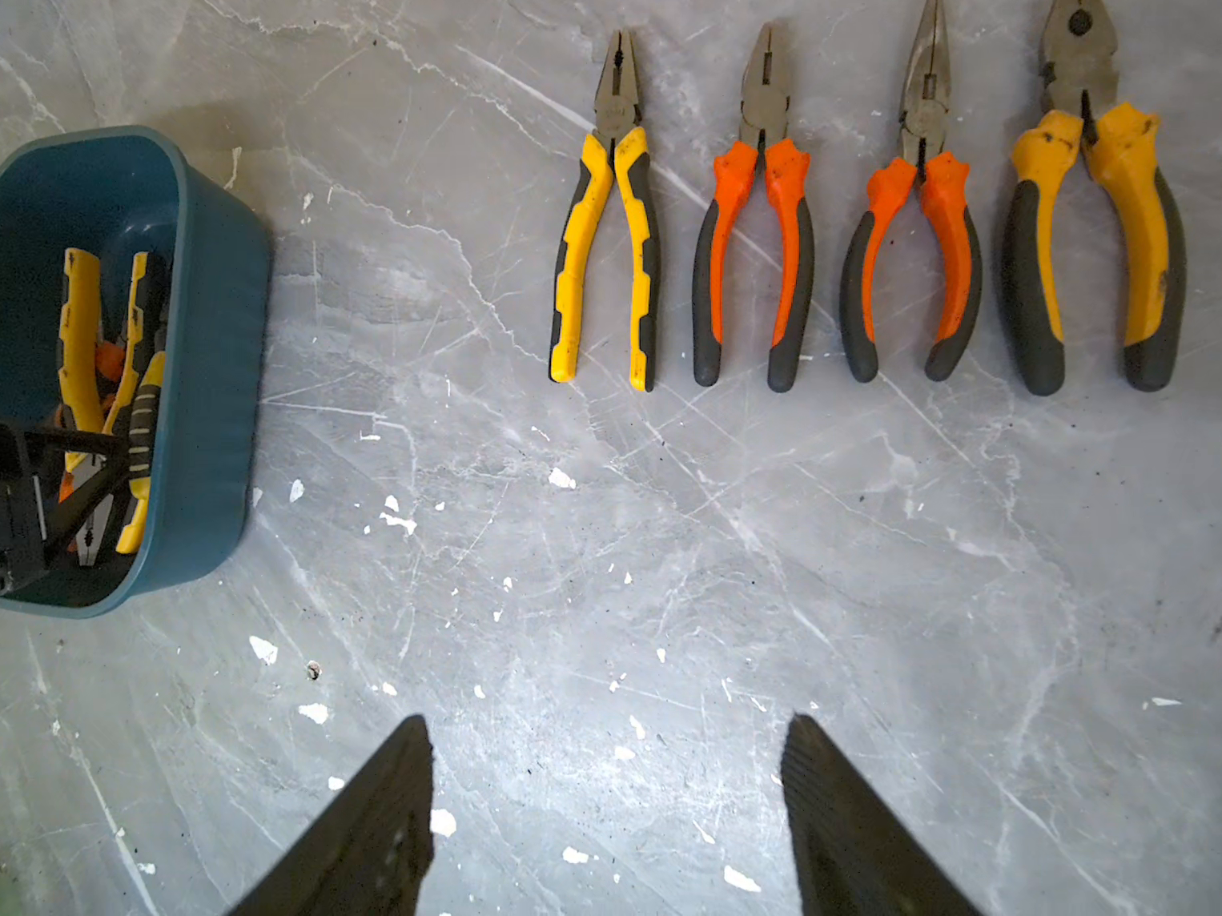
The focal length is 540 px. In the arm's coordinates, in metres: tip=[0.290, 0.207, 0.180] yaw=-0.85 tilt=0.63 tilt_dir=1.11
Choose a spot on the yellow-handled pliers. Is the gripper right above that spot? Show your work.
Yellow-handled pliers: pixel (614, 153)
Spot straight below the gripper: (694, 596)
Gap right in the image ≈ -0.036 m
Gap up in the image ≈ 0.206 m
Image right, in the arm's axes = (cos(yaw), sin(yaw)) = (cos(-0.85), sin(-0.85)) = (0.660, -0.751)
Image up, in the arm's axes = (-sin(yaw), cos(yaw)) = (0.751, 0.660)
Move = gap right · image right + gap up · image up = -0.036 · (0.660, -0.751) + 0.206 · (0.751, 0.660) = (0.131, 0.163) m
Target = tip + move = (0.290, 0.207) + (0.131, 0.163) = (0.421, 0.370) m
Length of the move = √(0.131² + 0.163²) = 0.209 m
Lined up (within 0.02 m)? 0.209 ≥ 0.02, so no
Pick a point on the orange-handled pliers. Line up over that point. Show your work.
Orange-handled pliers: pixel (764, 86)
Spot straight below the gripper: (694, 596)
Gap right in the image ≈ 0.037 m
Gap up in the image ≈ 0.227 m
Image right, in the arm's axes = (cos(yaw), sin(yaw)) = (cos(-0.85), sin(-0.85)) = (0.660, -0.751)
Image up, in the arm's axes = (-sin(yaw), cos(yaw)) = (0.751, 0.660)
Move = gap right · image right + gap up · image up = 0.037 · (0.660, -0.751) + 0.227 · (0.751, 0.660) = (0.195, 0.122) m
Target = tip + move = (0.290, 0.207) + (0.195, 0.122) = (0.485, 0.329) m
Length of the move = √(0.195² + 0.122²) = 0.230 m
Lined up before moving (within 0.02 m)? 0.230 ≥ 0.02, so no
